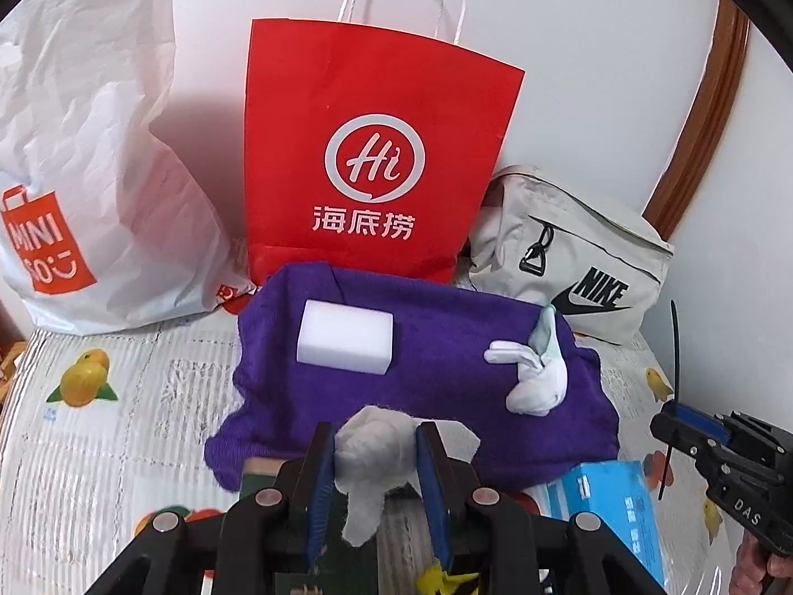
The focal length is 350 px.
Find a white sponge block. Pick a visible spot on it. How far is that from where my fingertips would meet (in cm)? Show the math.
Where the fingertips would meet: pixel (374, 434), depth ~ 13.1 cm
White sponge block: pixel (345, 338), depth ~ 28.9 cm
Forward = object depth - fingertip depth = 28.9 - 13.1 = 15.8 cm
Right of the fingertips ~ -2.5 cm
Down from the fingertips ~ -4.0 cm
Total distance = sqrt(forward**2 + right**2 + down**2) = sqrt(15.8**2 + (-2.5)**2 + (-4.0)**2) = 16.5 cm
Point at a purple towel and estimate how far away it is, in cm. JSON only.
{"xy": [438, 376], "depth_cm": 32.7}
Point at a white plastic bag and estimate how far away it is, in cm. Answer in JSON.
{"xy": [108, 239], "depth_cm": 18.0}
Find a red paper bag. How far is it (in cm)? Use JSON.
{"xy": [373, 133], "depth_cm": 24.4}
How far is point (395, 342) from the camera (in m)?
0.34
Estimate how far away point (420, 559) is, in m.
0.22
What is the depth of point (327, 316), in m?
0.30
